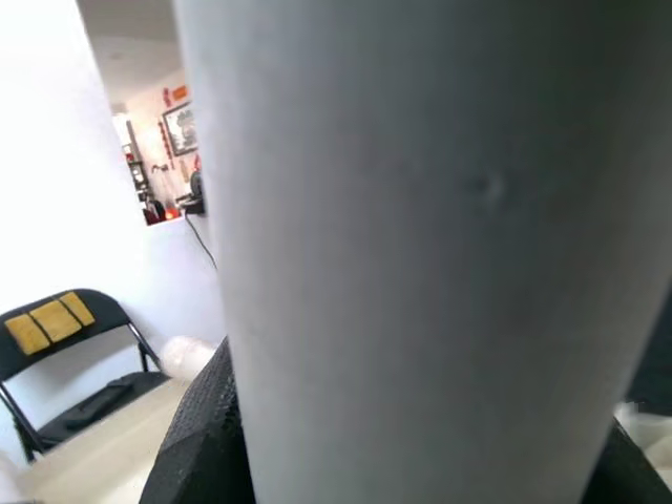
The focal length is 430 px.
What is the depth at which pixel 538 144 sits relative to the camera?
0.04 metres

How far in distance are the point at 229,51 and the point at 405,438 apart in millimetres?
51

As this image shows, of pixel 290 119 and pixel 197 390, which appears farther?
pixel 197 390

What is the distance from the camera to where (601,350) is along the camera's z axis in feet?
0.17

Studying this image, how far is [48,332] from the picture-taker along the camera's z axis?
1.07 m

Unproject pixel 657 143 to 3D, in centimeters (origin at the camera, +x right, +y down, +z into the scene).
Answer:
(3.2, -1.0, 4.2)

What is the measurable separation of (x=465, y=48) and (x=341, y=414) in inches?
1.77

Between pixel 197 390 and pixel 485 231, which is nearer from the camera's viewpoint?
pixel 485 231

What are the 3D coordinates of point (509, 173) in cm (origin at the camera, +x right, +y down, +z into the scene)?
(1.7, -0.7, 4.2)

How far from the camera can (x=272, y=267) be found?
0.170 ft

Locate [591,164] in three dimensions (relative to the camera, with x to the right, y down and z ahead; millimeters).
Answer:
(25, -8, 42)

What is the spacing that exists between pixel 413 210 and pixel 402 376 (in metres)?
0.02

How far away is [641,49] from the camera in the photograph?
0.127 feet

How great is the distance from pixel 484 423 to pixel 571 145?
0.04 m

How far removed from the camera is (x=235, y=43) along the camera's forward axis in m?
0.04

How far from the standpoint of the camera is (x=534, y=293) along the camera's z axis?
0.05 metres

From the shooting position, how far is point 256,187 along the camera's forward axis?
4.9cm

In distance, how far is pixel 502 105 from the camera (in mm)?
40

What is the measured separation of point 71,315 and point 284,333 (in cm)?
127.5

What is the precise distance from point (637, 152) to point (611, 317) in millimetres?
19
